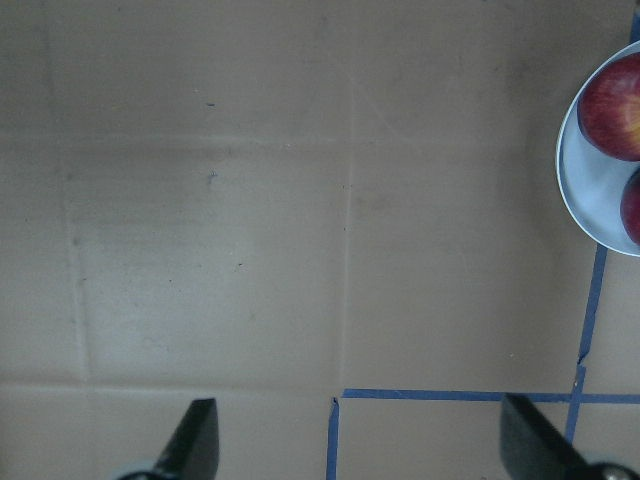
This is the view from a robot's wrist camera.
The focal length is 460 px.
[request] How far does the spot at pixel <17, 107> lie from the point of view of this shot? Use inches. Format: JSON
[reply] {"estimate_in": 15.5}
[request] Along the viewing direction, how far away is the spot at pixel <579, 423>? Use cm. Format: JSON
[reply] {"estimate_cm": 46.1}
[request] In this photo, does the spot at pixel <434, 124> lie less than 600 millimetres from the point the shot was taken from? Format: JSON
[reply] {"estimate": true}
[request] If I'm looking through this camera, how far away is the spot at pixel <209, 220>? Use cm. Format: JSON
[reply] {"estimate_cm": 41.5}
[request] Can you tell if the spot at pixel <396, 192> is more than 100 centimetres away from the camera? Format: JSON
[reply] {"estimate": false}
